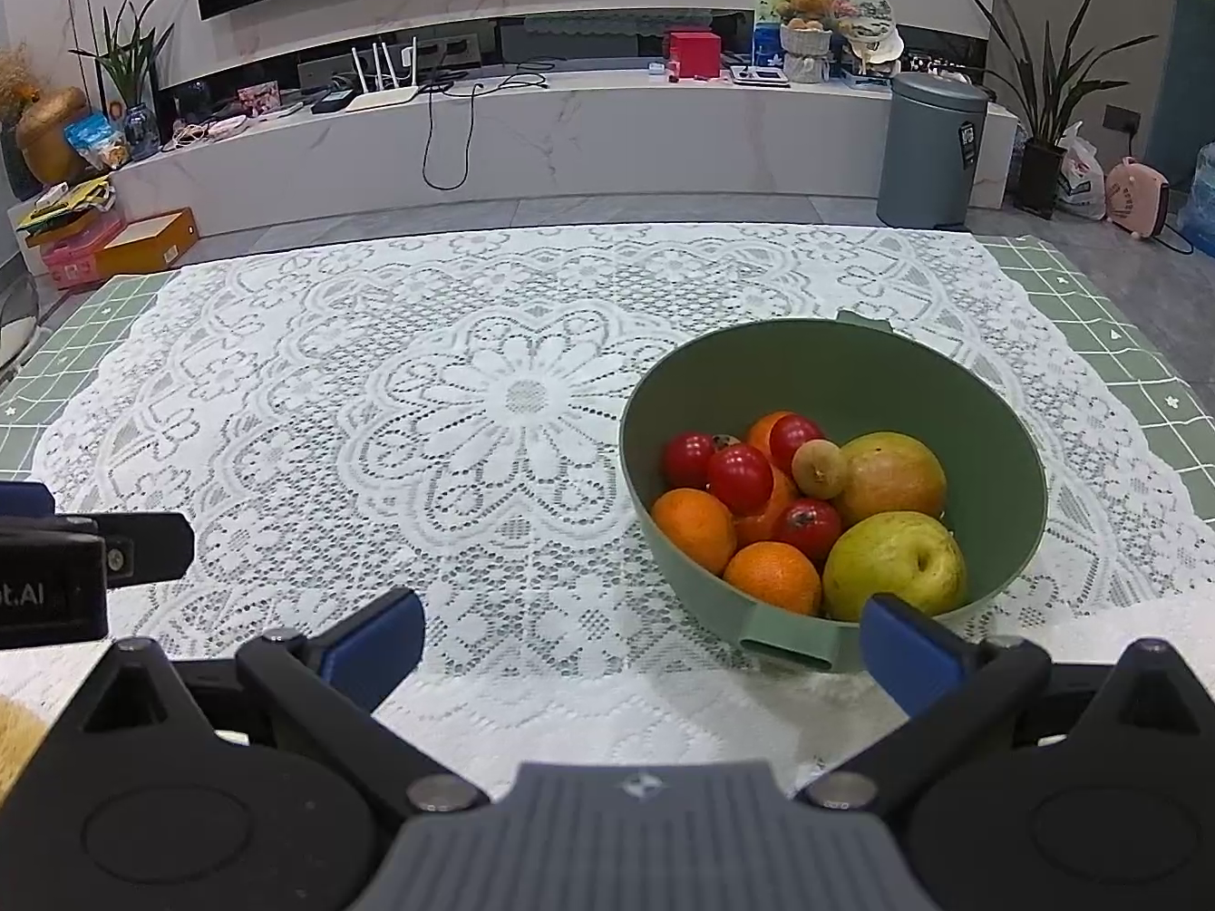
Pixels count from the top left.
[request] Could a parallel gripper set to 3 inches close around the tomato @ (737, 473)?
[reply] yes
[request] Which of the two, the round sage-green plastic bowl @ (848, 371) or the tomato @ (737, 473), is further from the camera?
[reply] Of the round sage-green plastic bowl @ (848, 371) and the tomato @ (737, 473), the one with the larger depth is the round sage-green plastic bowl.
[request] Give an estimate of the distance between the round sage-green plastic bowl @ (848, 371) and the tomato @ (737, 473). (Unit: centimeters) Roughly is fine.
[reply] From the round sage-green plastic bowl @ (848, 371) to the tomato @ (737, 473) it is 11 centimeters.
